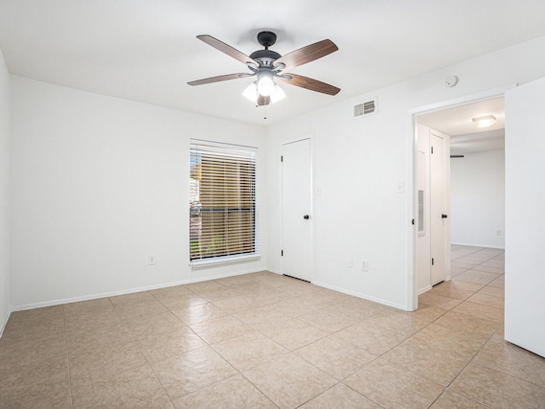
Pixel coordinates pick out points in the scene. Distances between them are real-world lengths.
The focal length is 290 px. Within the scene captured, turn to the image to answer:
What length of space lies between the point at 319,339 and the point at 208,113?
3.48 m

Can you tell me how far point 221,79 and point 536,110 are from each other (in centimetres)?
251

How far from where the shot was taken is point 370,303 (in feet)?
11.3

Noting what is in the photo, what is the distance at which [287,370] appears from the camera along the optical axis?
2066mm

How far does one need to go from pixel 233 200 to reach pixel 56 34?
3038 millimetres

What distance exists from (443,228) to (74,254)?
16.8 feet

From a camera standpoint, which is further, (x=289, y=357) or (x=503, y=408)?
(x=289, y=357)

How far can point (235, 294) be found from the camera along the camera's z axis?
382 cm

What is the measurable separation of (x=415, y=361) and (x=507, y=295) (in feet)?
3.42

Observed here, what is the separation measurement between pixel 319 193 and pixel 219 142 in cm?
181

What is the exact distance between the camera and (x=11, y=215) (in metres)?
3.14

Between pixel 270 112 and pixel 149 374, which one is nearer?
pixel 149 374

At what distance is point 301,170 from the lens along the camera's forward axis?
14.9ft

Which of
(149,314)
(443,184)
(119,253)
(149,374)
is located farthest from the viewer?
(443,184)

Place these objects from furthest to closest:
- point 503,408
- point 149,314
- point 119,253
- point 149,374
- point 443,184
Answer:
point 443,184 > point 119,253 > point 149,314 > point 149,374 > point 503,408

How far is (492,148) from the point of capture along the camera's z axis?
23.6 ft

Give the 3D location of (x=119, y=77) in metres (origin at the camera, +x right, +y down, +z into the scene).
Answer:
(-1.66, -1.38, 3.14)

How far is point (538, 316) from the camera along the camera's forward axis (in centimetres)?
222

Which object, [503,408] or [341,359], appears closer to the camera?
[503,408]

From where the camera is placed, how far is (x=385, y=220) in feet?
11.2

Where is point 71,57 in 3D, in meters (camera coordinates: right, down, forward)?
(-1.89, -1.38, 2.74)

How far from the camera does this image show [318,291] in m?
3.93

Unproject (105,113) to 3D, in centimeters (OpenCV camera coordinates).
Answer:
(-212, -116, 370)
